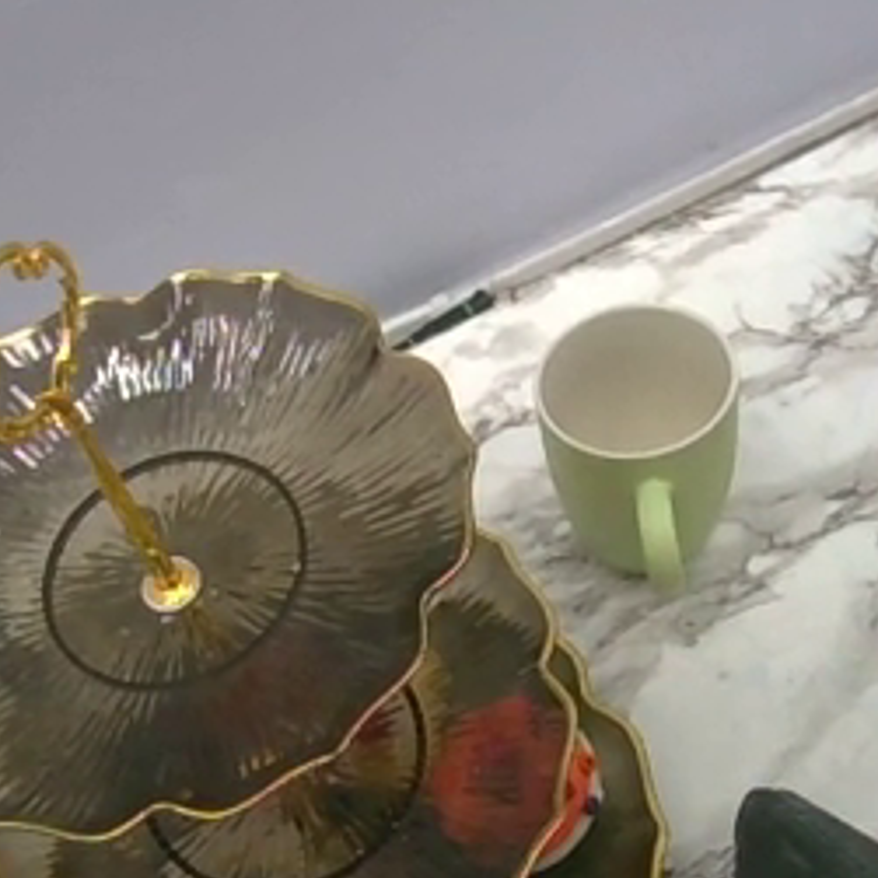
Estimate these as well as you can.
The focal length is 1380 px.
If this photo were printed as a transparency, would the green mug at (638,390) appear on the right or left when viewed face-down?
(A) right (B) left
(B)

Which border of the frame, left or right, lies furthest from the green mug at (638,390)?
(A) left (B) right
(A)

